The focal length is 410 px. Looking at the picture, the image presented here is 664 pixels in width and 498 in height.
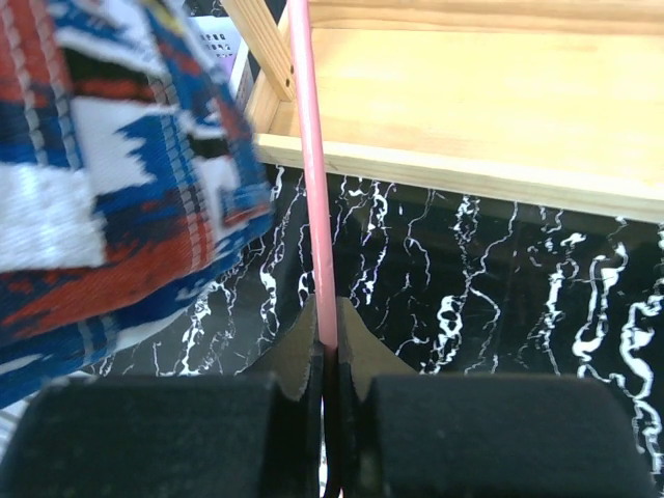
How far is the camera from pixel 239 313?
49.8cm

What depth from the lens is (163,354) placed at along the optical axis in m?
0.51

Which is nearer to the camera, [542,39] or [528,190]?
[528,190]

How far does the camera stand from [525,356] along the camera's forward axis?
397mm

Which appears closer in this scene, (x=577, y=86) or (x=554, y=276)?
(x=554, y=276)

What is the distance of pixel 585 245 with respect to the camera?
16.16 inches

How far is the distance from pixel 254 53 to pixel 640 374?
20.70 inches

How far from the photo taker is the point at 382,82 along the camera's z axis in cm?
53.0

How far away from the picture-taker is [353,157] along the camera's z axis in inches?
17.98

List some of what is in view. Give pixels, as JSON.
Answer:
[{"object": "trousers", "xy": [114, 166]}]

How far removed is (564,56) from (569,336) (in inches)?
12.75

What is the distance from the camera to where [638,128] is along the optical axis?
1.391 ft

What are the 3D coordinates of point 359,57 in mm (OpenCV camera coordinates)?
(32, -267, 551)

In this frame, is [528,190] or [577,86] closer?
[528,190]

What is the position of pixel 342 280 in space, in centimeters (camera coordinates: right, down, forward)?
(0.8, 3.2, 47.2)

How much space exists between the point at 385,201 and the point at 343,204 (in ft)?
0.17

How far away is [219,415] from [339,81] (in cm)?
57.0

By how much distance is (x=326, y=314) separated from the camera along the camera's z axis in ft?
0.34
